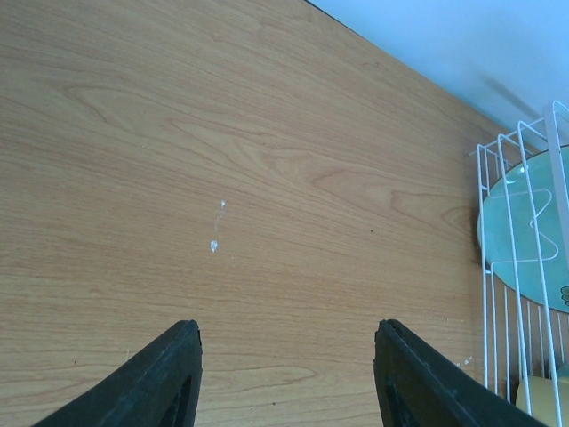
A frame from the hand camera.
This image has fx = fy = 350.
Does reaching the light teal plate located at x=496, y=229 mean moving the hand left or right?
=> right
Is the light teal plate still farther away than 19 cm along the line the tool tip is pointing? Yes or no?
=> Yes
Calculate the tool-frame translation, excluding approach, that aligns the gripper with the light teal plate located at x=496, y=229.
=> Right by 26.8 cm; down by 12.9 cm
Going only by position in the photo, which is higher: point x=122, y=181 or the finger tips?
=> Point x=122, y=181
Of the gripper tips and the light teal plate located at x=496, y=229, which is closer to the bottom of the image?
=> The gripper tips
